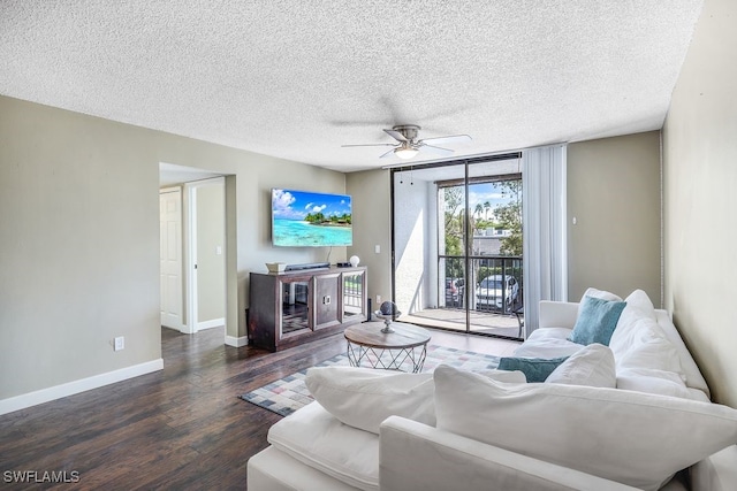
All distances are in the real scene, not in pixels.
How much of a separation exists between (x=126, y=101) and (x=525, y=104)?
10.2ft

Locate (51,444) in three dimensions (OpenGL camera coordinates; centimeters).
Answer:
(-198, -124, -230)

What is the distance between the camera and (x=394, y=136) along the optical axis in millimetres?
3266

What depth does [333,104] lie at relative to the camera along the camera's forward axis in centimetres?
289

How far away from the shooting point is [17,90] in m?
2.61

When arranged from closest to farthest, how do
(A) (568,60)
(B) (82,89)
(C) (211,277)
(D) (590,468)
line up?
1. (D) (590,468)
2. (A) (568,60)
3. (B) (82,89)
4. (C) (211,277)

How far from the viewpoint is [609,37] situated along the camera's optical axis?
1944mm

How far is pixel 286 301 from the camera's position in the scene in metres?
4.30

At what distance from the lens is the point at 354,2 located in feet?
5.44

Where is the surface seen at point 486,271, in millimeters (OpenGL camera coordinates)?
(1842, -413, -5754)

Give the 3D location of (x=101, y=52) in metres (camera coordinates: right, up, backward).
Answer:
(-1.51, 1.09, -2.09)

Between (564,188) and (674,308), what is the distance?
181 cm

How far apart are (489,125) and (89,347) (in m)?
4.08

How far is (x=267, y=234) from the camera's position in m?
4.76

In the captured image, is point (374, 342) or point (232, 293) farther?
point (232, 293)

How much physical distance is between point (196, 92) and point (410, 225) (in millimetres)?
3957

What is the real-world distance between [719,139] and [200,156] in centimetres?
412

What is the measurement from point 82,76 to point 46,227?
1.28m

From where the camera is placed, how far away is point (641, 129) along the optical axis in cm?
363

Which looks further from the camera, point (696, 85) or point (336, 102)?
point (336, 102)

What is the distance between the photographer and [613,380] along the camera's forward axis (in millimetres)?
1273

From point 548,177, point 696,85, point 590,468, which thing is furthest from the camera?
point 548,177
